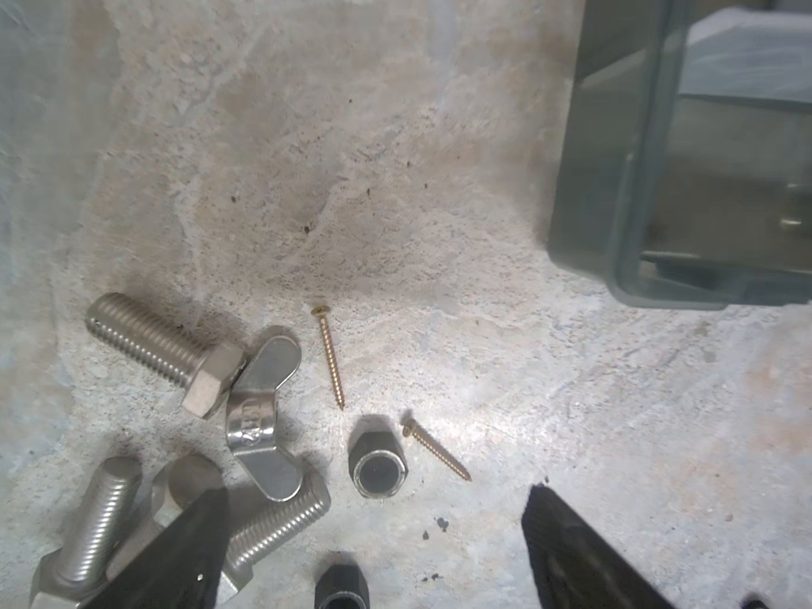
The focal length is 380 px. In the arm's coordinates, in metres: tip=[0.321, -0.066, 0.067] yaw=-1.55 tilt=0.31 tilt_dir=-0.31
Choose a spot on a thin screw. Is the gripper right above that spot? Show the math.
Thin screw: pixel (414, 430)
Spot straight below the gripper: (357, 395)
Error right in the picture ≈ 0.022 m
Error up in the picture ≈ -0.013 m
Picture right, in the arm's axes = (cos(yaw), sin(yaw)) = (cos(-1.55), sin(-1.55)) = (0.021, -1.000)
Picture up, in the arm's axes = (-sin(yaw), cos(yaw)) = (1.000, 0.021)
Move = error right × picture right + error up × picture up = 0.022 × (0.021, -1.000) + (-0.013) × (1.000, 0.021) = (-0.013, -0.022) m
Target = tip + move = (0.321, -0.066) + (-0.013, -0.022) = (0.308, -0.088) m
Length of the move = √((-0.013)² + (-0.022)²) = 0.026 m
Lined up (within 0.02 m)? 0.026 ≥ 0.02, so no
